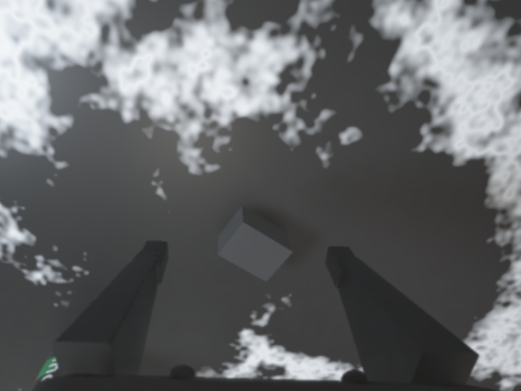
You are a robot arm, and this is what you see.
Operator: Need depth of the block at column 253, row 244 from the camera.
A. 0.12 m
B. 0.20 m
C. 0.04 m
D. 0.07 m
Robot: B
Operator: Sideways adjustment for the spot at pixel column 70, row 216?
A. 0.11 m right
B. 0.11 m left
Robot: B
Operator: Quick check: fingertips to the spot at pixel column 205, row 205, along the approach axis, how far?
A. 0.04 m
B. 0.08 m
Robot: B
Operator: Before grasping the spot at pixel column 205, row 205, does the gripper need to go left?
A. Yes
B. No
Robot: A
Operator: Along the gripper's axis, how far is the spot at pixel column 70, row 216 ahead of the jaws?
A. 0.08 m
B. 0.14 m
Robot: A
